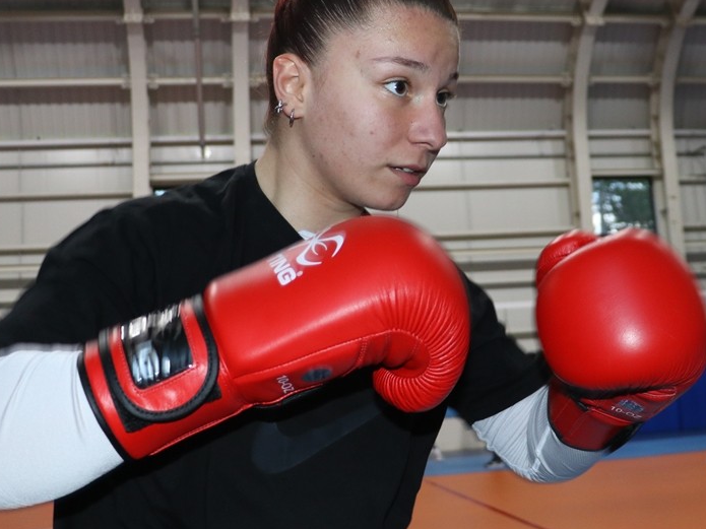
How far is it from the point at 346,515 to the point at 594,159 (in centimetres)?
1046

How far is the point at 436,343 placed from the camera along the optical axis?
1.07 meters

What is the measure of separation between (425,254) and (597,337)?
0.32 m

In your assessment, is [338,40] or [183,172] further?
[183,172]

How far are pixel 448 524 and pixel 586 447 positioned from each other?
12.8 ft

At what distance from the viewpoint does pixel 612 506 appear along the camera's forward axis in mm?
5406

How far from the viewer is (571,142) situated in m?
10.8

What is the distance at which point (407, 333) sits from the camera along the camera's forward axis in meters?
1.04

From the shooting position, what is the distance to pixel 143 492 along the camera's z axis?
121 cm

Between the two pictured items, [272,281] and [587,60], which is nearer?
[272,281]

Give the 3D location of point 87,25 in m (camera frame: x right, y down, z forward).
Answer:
(-2.99, -2.71, 10.19)

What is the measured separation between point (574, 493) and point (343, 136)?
527cm

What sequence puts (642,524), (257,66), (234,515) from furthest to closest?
1. (257,66)
2. (642,524)
3. (234,515)

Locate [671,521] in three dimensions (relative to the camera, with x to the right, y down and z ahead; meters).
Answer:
(1.75, 1.41, 4.78)

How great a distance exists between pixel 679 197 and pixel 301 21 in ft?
34.7

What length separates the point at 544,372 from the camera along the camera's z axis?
5.15 ft

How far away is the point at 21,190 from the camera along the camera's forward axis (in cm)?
1053

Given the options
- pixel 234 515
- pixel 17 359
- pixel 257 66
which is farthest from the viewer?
pixel 257 66

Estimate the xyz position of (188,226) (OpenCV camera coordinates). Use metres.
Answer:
(-0.23, -0.05, 1.26)

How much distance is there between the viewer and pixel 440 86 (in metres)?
1.26

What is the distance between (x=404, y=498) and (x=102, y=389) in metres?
0.62

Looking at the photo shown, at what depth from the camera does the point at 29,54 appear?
10344 mm

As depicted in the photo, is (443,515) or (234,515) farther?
(443,515)
